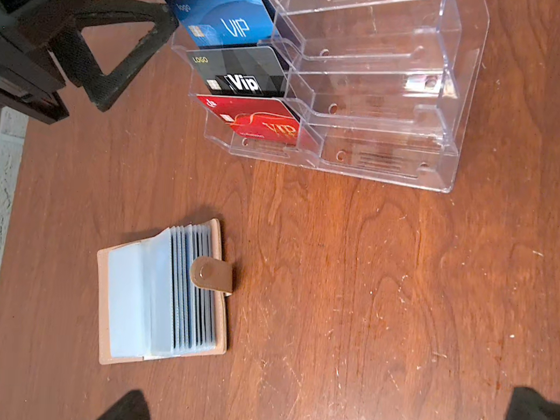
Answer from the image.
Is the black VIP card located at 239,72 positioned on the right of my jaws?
no
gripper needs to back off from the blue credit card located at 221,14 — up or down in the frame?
down
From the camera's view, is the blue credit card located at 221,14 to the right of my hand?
no
